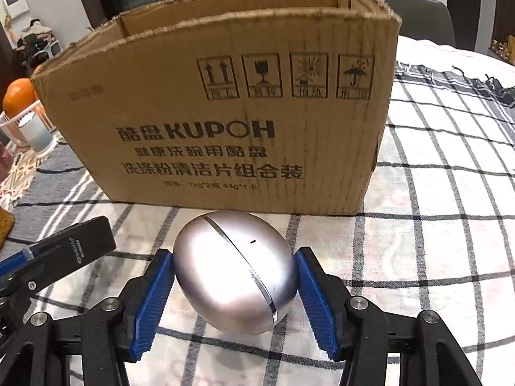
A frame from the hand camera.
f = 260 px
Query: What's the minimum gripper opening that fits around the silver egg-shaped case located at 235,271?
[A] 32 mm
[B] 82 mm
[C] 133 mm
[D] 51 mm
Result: [D] 51 mm
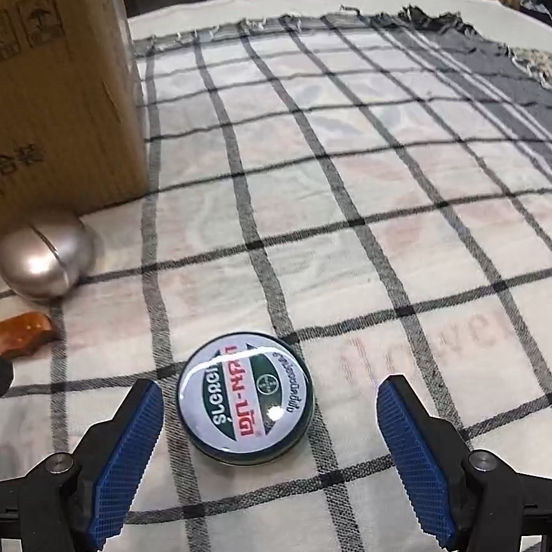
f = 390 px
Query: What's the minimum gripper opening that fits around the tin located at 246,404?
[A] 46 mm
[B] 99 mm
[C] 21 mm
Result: [A] 46 mm
